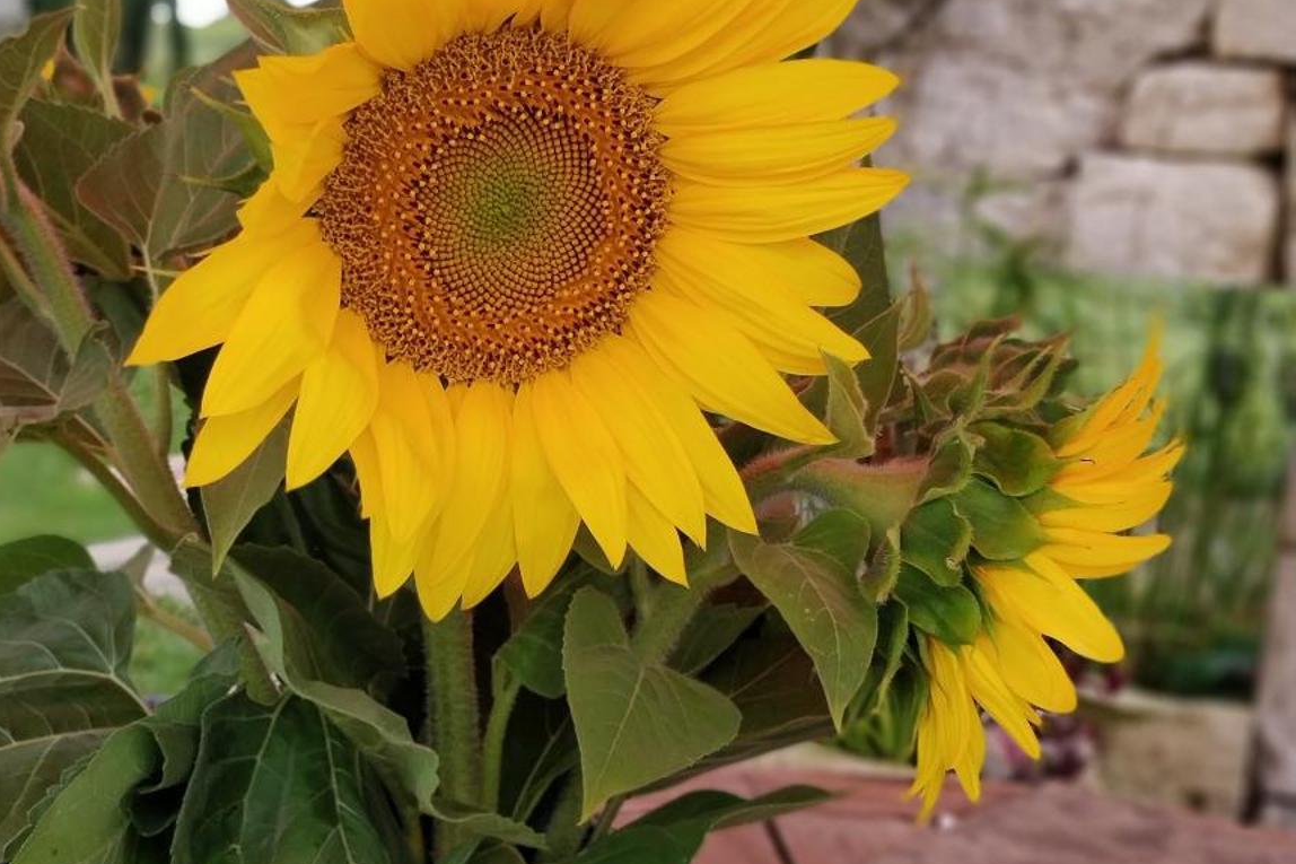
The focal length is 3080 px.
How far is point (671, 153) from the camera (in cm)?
67.5
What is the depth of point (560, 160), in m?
0.673
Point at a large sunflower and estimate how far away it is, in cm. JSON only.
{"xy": [537, 229], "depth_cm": 67.5}
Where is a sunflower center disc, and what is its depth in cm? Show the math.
Pixel: (497, 204)
Edges: (388, 354), (601, 60)
Size in the image = √((601 - 388)² + (354 - 60)²) = 363 px
True size ≈ 7.9 cm
Distance from the camera = focal length · true size / size in the image = 3080 · 7.9 / 363 = 67.0 cm
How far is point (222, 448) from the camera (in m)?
0.660
